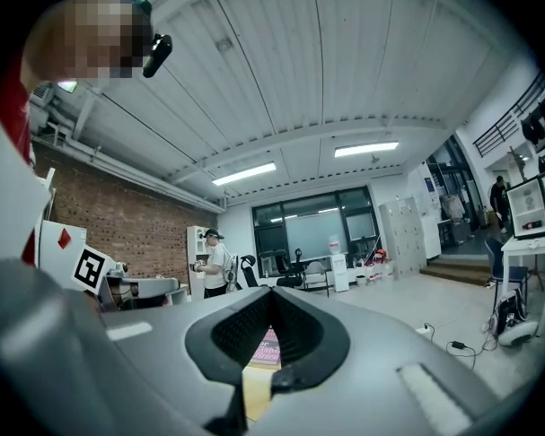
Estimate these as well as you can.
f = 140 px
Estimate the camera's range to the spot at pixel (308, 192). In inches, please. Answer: 144.0 in
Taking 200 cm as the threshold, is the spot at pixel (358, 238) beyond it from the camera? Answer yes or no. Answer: yes
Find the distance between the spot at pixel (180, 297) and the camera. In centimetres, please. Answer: 194.1 cm
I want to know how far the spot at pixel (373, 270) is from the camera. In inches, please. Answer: 100.4 in
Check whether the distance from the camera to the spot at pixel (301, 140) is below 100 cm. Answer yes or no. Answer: no
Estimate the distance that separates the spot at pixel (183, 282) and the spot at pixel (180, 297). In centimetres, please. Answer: 57.8 cm
